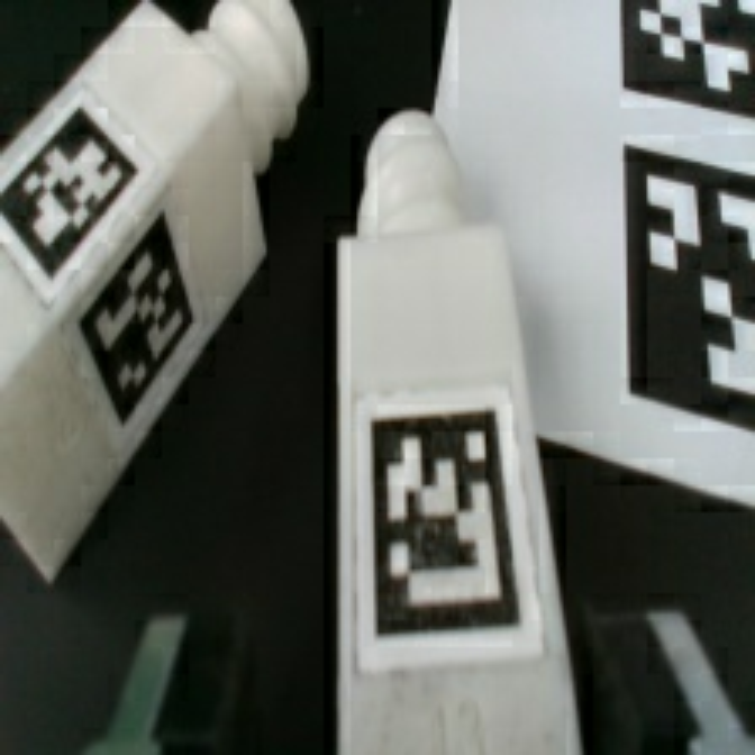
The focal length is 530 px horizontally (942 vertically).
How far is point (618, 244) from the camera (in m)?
0.14
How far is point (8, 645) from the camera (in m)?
0.10
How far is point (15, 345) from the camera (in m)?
0.09
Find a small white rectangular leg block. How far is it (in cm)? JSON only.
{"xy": [453, 628], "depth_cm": 7.3}
